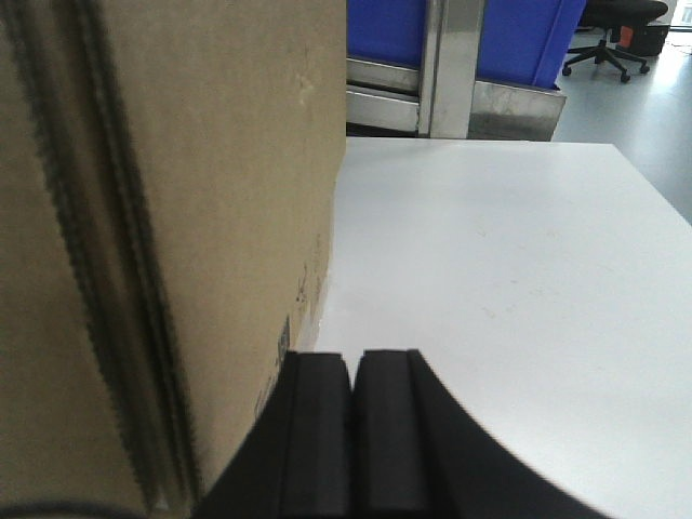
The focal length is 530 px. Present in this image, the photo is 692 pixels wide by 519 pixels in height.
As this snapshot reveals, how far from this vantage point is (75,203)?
3.28 inches

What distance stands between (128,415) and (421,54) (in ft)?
2.132

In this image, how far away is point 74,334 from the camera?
0.310 feet

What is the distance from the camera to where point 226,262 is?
0.129m

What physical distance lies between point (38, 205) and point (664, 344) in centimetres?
39.7

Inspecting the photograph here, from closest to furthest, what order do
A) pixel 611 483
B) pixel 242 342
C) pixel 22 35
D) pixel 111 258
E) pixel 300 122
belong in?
pixel 22 35
pixel 111 258
pixel 242 342
pixel 300 122
pixel 611 483

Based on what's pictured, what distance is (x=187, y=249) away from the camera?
0.105 meters

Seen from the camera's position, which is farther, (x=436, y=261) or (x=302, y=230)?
(x=436, y=261)

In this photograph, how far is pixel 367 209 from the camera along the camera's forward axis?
1.742 feet

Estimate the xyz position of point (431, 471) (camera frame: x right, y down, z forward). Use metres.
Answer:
(0.012, 0.031, 0.071)

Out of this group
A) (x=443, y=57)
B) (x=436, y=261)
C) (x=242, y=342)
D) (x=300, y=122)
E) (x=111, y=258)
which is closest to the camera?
(x=111, y=258)

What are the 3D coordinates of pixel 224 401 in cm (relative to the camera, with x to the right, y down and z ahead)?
(-3.1, 4.1, 13.6)

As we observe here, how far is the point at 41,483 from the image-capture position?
0.116 metres

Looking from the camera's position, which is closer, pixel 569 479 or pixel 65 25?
pixel 65 25

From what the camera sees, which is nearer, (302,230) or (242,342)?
(242,342)

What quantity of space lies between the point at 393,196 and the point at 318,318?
23.8 centimetres

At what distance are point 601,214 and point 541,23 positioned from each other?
28.7 centimetres

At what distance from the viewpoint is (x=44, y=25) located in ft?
0.229

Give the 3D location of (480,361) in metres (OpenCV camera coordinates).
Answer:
(0.091, 0.080, 0.355)

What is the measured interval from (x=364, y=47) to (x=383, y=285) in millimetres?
390

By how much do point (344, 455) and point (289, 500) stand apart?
12 millimetres

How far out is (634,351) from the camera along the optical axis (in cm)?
36.1

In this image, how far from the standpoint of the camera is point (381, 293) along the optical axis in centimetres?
41.9
